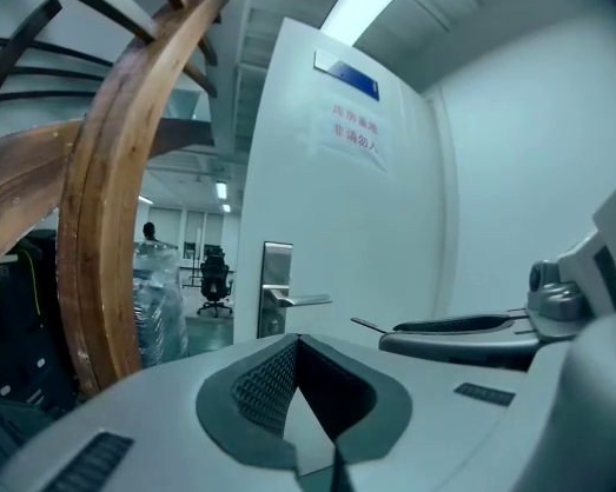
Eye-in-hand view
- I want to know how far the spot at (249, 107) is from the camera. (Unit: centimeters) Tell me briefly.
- In camera coordinates, the spot at (249, 107) has a depth of 144.4 centimeters.
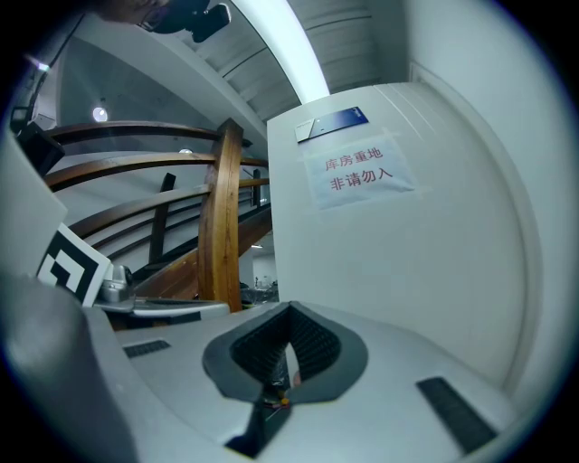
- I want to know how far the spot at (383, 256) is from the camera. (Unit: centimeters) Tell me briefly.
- In camera coordinates, the spot at (383, 256) has a depth of 29.4 centimeters.
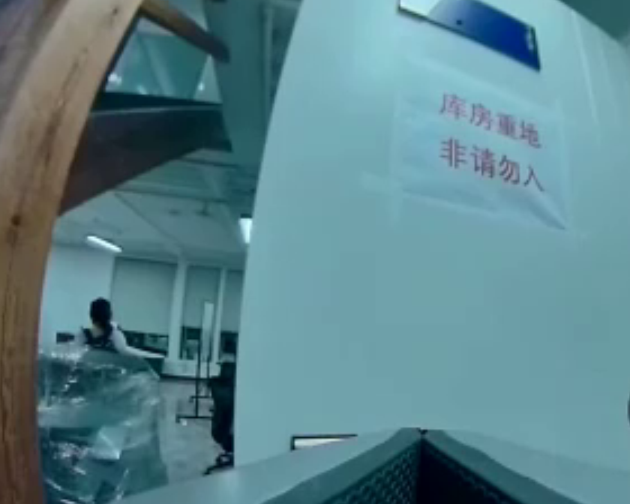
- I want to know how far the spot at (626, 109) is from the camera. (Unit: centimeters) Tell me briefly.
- In camera coordinates, the spot at (626, 109) has a depth of 48.6 centimeters.
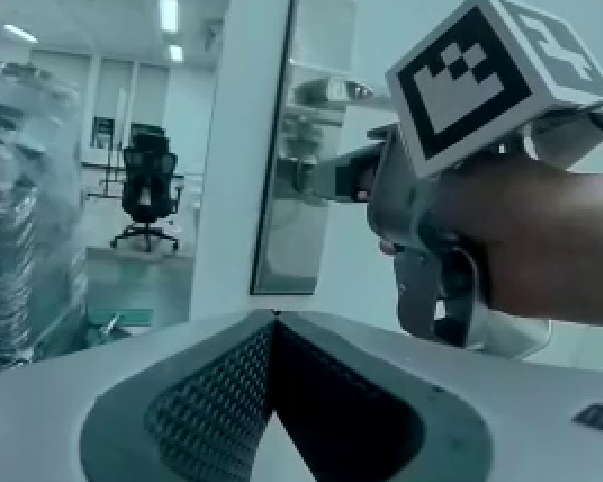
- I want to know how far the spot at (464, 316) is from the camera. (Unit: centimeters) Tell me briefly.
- In camera coordinates, the spot at (464, 316) has a depth of 14.3 centimeters.
